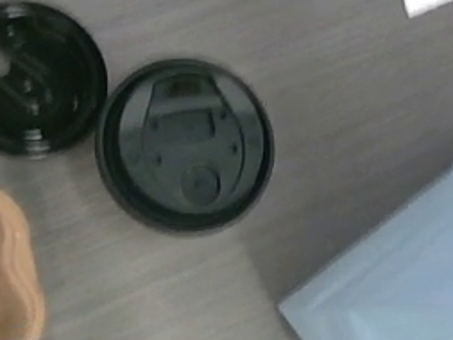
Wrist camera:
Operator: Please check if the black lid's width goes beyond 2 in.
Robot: Yes
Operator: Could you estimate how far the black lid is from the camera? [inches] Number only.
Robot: 13.3
